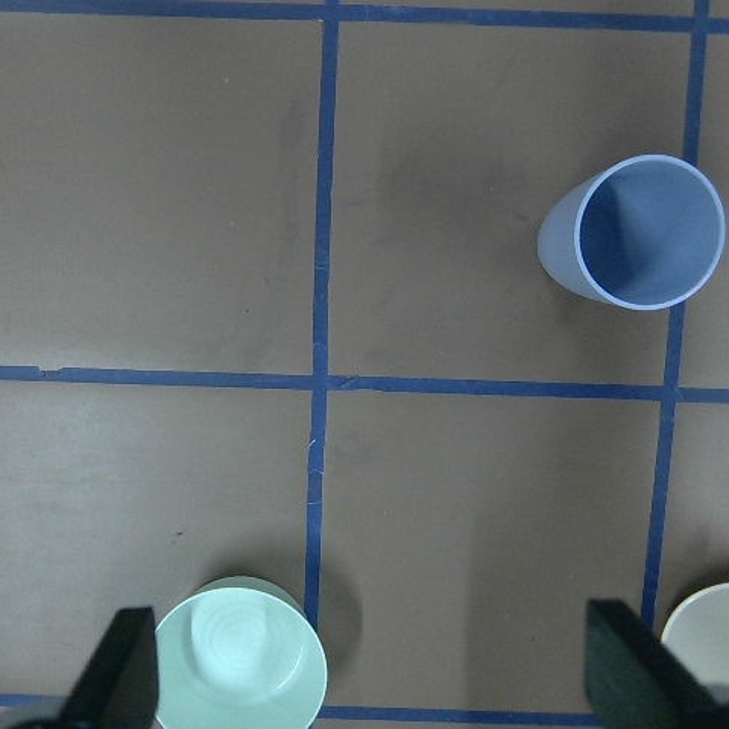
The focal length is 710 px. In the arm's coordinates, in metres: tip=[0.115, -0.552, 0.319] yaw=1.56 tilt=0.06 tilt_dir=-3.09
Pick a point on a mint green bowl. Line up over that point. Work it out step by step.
Mint green bowl: pixel (242, 656)
Spot straight below the gripper: (335, 423)
Error right in the image ≈ -0.069 m
Error up in the image ≈ -0.166 m
Image right, in the arm's axes = (cos(yaw), sin(yaw)) = (cos(1.56), sin(1.56)) = (0.011, 1.000)
Image up, in the arm's axes = (-sin(yaw), cos(yaw)) = (-1.000, 0.011)
Move = error right × image right + error up × image up = -0.069 × (0.011, 1.000) + (-0.166) × (-1.000, 0.011) = (0.165, -0.071) m
Target = tip + move = (0.115, -0.552) + (0.165, -0.071) = (0.280, -0.623) m
Length of the move = √(0.165² + (-0.071)²) = 0.180 m
Lined up before moving (within 0.02 m)? 0.180 ≥ 0.02, so no
